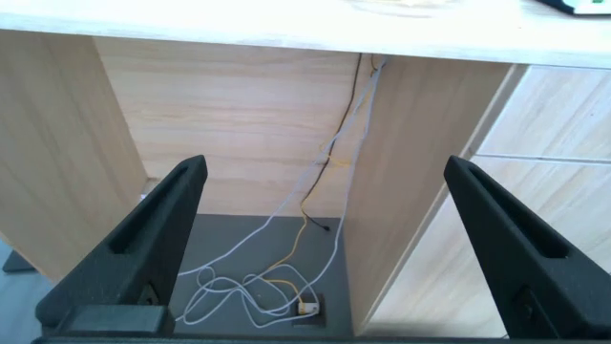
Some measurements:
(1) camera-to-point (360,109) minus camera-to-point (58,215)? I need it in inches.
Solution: Close to 9.0 inches.
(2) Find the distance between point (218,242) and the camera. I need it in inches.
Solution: The camera is 48.3 inches from point (218,242).
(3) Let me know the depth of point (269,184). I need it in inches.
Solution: I'd estimate 47.0 inches.
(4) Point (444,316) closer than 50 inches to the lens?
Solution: Yes
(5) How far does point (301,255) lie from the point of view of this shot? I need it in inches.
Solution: About 47.5 inches from the camera.
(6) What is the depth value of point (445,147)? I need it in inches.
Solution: Close to 20.0 inches.
